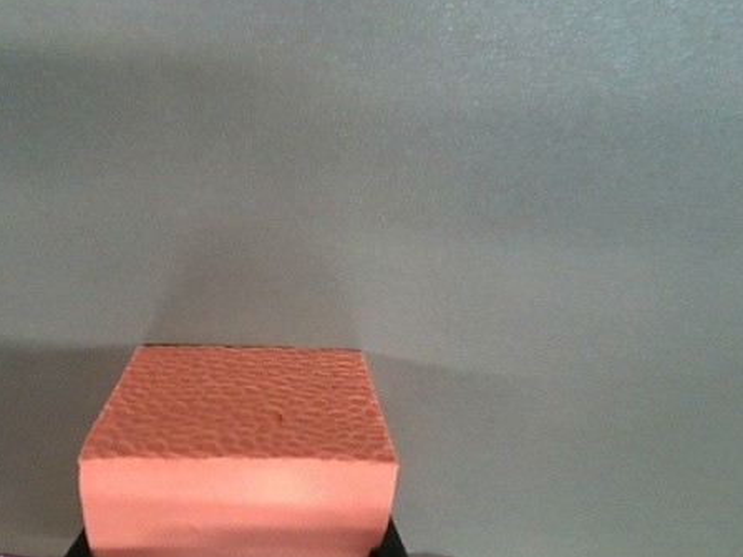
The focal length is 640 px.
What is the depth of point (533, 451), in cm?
18.4
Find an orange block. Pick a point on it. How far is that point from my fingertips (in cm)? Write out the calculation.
Where the fingertips would meet: at (243, 518), depth ≈ 16.4 cm
Orange block: at (239, 464), depth ≈ 11.9 cm
Ahead = object depth - fingertip depth = 11.9 - 16.4 = -4.5 cm
Right of the fingertips ≈ 0.2 cm
Down from the fingertips ≈ -2.6 cm
Distance = √(ahead² + right² + down²) = √((-4.5)² + 0.2² + (-2.6)²) = 5.2 cm
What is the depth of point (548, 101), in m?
0.15
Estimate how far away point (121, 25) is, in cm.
14.6
